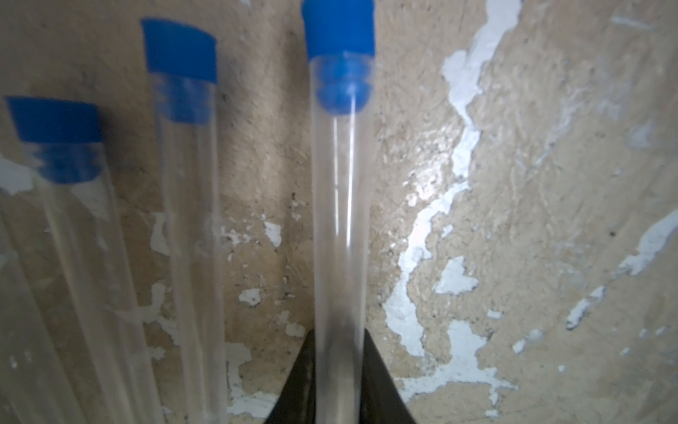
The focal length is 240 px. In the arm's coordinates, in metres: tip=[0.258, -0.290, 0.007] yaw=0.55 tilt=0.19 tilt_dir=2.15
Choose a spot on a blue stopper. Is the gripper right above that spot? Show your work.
Blue stopper: at (180, 46)
Spot straight below the gripper: (338, 339)
Error right in the image ≈ -0.037 m
Error up in the image ≈ 0.093 m
Image right, in the arm's axes = (cos(yaw), sin(yaw)) = (cos(0.55), sin(0.55)) = (0.853, 0.523)
Image up, in the arm's axes = (-sin(yaw), cos(yaw)) = (-0.523, 0.853)
Move = error right × image right + error up × image up = -0.037 × (0.853, 0.523) + 0.093 × (-0.523, 0.853) = (-0.080, 0.060) m
New position = tip + move = (0.258, -0.290) + (-0.080, 0.060) = (0.178, -0.230) m
Distance to move = √((-0.080)² + 0.060²) = 0.100 m
Lined up (within 0.02 m)? 0.100 ≥ 0.02, so no
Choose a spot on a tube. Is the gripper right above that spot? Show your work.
Tube: at (57, 127)
Spot straight below the gripper: (338, 339)
Error right in the image ≈ -0.071 m
Error up in the image ≈ 0.077 m
Image right, in the arm's axes = (cos(yaw), sin(yaw)) = (cos(0.55), sin(0.55)) = (0.853, 0.523)
Image up, in the arm's axes = (-sin(yaw), cos(yaw)) = (-0.523, 0.853)
Move = error right × image right + error up × image up = -0.071 × (0.853, 0.523) + 0.077 × (-0.523, 0.853) = (-0.101, 0.029) m
New position = tip + move = (0.258, -0.290) + (-0.101, 0.029) = (0.157, -0.261) m
Distance to move = √((-0.101)² + 0.029²) = 0.105 m
Lined up (within 0.02 m)? 0.105 ≥ 0.02, so no
